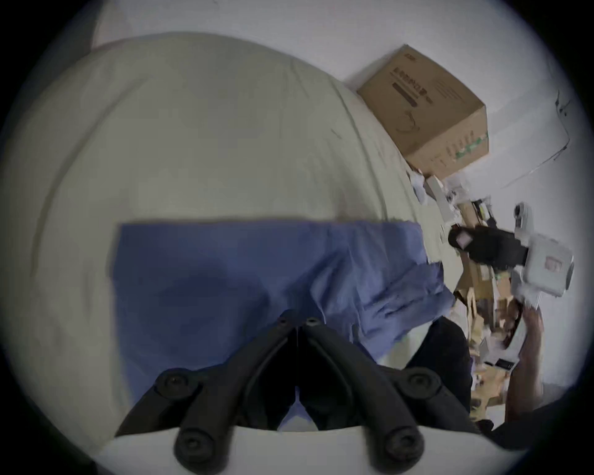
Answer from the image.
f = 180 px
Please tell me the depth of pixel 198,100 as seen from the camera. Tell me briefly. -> The distance from the camera to pixel 198,100 is 0.163 m.
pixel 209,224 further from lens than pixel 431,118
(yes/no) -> No.
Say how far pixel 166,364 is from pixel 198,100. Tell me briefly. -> The segment joining pixel 166,364 and pixel 198,100 has a length of 0.287 m.
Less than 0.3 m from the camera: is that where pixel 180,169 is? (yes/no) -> Yes.
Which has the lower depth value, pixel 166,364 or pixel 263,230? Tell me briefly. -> From the camera's viewpoint, the closer of pixel 166,364 and pixel 263,230 is pixel 166,364.
